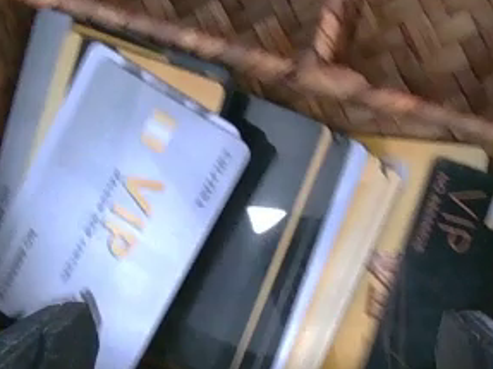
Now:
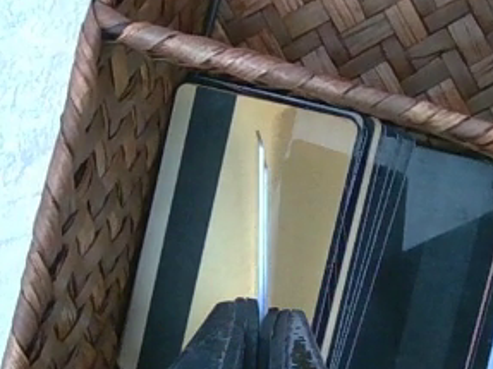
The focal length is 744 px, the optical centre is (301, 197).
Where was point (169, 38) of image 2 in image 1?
out of view
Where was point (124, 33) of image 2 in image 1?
out of view
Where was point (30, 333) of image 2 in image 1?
out of view
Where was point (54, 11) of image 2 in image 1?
out of view
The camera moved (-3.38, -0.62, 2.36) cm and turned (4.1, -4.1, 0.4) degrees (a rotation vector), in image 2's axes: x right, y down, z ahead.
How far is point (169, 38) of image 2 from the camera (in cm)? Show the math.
In image 1: out of view, so can't triangulate
Depth ≈ 14.2 cm
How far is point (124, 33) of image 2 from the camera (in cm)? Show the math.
In image 1: out of view, so can't triangulate
Depth ≈ 14.3 cm
